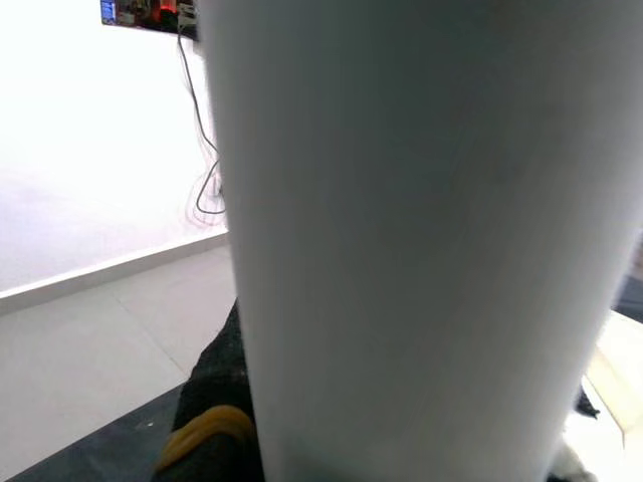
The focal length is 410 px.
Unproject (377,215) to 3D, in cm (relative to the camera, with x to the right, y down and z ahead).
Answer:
(0.6, -0.3, 4.6)

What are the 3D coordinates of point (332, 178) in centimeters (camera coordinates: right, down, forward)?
(0.1, -0.7, 4.6)

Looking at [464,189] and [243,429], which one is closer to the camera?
[464,189]

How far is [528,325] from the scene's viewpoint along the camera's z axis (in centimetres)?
5.1

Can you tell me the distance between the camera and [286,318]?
0.182ft

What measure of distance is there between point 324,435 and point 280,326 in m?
0.018

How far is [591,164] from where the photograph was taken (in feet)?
0.145

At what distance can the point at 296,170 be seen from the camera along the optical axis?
48mm

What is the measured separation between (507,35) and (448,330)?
0.108 feet

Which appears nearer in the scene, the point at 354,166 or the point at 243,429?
the point at 354,166

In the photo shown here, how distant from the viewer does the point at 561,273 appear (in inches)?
1.92

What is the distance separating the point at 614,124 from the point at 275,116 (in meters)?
0.037

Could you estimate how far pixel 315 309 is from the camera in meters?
0.053

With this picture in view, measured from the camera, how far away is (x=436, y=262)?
4.7cm

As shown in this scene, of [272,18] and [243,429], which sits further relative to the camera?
[243,429]

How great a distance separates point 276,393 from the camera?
0.203 feet

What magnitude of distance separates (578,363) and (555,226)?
0.024 meters

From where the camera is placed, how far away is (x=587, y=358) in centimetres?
5.9

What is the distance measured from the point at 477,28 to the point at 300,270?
33 mm

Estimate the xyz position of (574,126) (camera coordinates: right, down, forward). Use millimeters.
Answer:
(26, -12, 43)
